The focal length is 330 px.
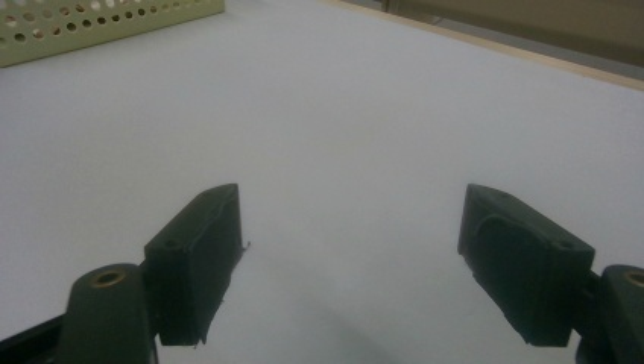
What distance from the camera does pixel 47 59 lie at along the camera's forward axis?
33.1 centimetres

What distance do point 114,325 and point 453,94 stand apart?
1.023 feet

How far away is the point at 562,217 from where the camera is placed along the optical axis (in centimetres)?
19.4

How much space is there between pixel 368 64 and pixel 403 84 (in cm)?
5.3

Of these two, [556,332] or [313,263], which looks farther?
[313,263]

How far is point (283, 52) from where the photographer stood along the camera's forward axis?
36.2 centimetres

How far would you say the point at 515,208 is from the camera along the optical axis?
8.0 centimetres

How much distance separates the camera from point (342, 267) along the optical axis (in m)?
0.165

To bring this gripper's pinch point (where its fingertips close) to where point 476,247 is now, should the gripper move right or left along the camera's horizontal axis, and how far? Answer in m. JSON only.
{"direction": "right", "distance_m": 0.032}

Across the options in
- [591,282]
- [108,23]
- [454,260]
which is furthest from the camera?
[108,23]

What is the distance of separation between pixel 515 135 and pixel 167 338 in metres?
0.272

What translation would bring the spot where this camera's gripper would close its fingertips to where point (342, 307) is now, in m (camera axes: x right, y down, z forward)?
(0.001, 0.050, 0.038)

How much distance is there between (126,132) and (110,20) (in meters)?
0.203

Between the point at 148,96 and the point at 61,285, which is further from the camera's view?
the point at 148,96

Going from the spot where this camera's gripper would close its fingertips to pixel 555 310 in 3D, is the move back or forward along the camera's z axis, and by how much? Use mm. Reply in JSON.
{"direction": "back", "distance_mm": 43}

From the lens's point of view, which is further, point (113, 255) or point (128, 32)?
point (128, 32)

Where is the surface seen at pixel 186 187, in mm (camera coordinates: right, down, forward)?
(-84, 3, 204)

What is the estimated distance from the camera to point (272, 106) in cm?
27.7

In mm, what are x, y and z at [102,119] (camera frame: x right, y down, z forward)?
(-171, -49, 256)

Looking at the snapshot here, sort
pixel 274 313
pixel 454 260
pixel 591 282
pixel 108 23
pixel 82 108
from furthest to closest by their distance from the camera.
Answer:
pixel 108 23 → pixel 82 108 → pixel 454 260 → pixel 274 313 → pixel 591 282

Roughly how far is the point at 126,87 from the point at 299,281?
251 millimetres

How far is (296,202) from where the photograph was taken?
0.197 meters

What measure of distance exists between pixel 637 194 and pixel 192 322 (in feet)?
0.892

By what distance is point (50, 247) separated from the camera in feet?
0.552

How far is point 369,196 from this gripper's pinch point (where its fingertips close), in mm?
93

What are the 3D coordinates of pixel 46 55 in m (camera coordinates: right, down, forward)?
(-0.281, -0.129, 0.334)

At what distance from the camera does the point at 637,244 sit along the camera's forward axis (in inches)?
7.16
